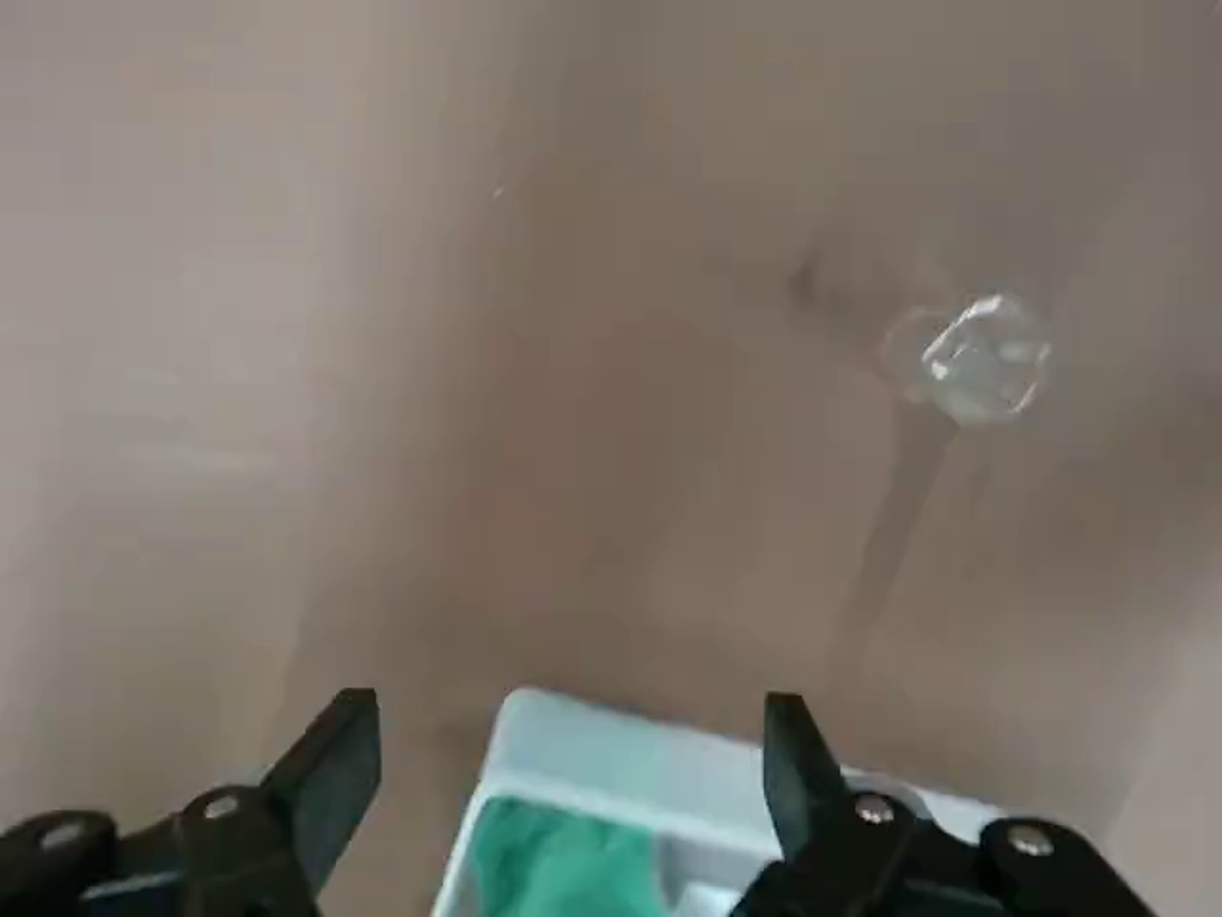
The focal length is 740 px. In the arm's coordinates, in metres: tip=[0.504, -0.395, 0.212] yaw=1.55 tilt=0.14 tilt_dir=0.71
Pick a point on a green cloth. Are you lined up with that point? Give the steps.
Green cloth: at (545, 860)
Spot straight below the gripper: (563, 472)
Offset right in the image ≈ -0.014 m
Offset up in the image ≈ -0.206 m
Image right, in the arm's axes = (cos(yaw), sin(yaw)) = (cos(1.55), sin(1.55)) = (0.021, 1.000)
Image up, in the arm's axes = (-sin(yaw), cos(yaw)) = (-1.000, 0.021)
Move = offset right × image right + offset up × image up = -0.014 × (0.021, 1.000) + (-0.206) × (-1.000, 0.021) = (0.206, -0.018) m
Target = tip + move = (0.504, -0.395) + (0.206, -0.018) = (0.710, -0.413) m
Distance to move = √(0.206² + (-0.018)²) = 0.207 m
Lined up (within 0.02 m)? 0.207 ≥ 0.02, so no
